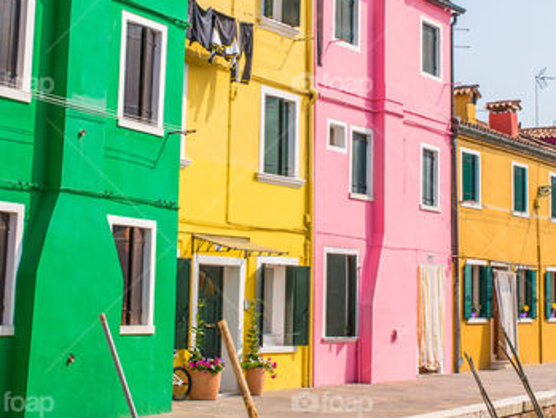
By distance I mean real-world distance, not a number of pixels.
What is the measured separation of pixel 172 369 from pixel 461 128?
11653 millimetres

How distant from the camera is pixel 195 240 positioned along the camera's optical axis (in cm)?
1664

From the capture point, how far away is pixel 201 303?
16.7m

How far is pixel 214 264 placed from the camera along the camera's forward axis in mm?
16997

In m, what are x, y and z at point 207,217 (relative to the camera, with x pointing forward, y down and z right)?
(17.01, 0.13, -1.19)

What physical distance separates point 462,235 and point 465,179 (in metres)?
1.48

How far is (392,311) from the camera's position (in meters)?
21.2

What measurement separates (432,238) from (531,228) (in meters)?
5.93

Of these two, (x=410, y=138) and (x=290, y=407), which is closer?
(x=290, y=407)

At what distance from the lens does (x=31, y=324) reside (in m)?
12.5

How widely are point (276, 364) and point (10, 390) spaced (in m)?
6.59

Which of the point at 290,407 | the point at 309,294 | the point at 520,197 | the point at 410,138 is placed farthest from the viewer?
the point at 520,197

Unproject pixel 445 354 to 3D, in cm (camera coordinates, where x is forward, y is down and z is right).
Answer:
(2319, 333, 387)

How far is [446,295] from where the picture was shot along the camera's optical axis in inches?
915

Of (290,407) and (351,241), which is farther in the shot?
(351,241)

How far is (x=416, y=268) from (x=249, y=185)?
5757 mm

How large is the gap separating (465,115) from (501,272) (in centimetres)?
414

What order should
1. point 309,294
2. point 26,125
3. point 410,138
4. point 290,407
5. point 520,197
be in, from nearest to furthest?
point 26,125, point 290,407, point 309,294, point 410,138, point 520,197

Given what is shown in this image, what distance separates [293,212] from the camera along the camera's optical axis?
19.1 meters

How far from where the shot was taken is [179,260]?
16.4 m

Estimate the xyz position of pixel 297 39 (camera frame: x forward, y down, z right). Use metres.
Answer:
(19.27, -3.34, 0.38)

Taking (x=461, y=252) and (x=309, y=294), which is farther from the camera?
(x=461, y=252)

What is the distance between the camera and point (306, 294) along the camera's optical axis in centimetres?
1878
